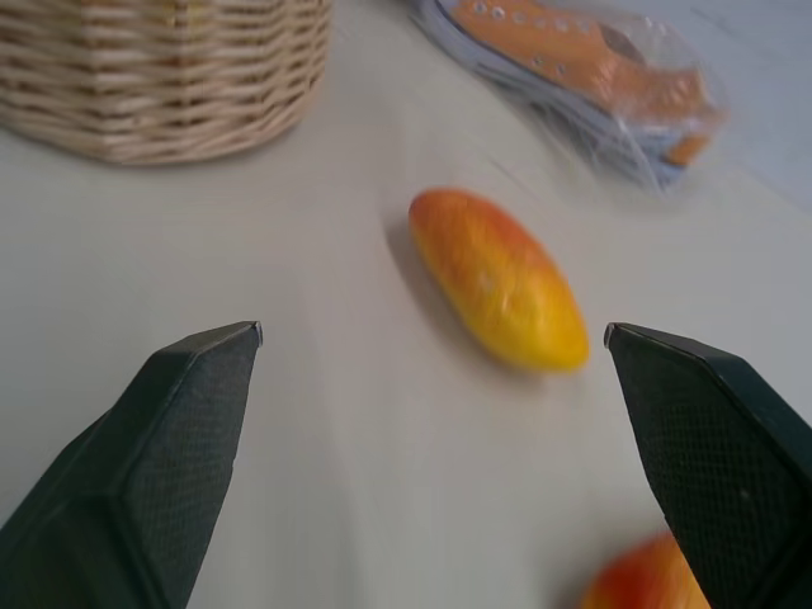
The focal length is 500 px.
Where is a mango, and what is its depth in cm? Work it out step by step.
Position in the image: (505, 288)
Edge pixels: (435, 189), (563, 370)
Size in the image = sqrt((563 - 435)**2 + (370 - 189)**2) = 222 px
True size ~ 10.7 cm
Distance from the camera = focal length * true size / size in the image = 500 * 10.7 / 222 = 24.1 cm
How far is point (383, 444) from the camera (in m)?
0.188
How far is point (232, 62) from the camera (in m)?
0.210
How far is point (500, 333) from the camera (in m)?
0.220
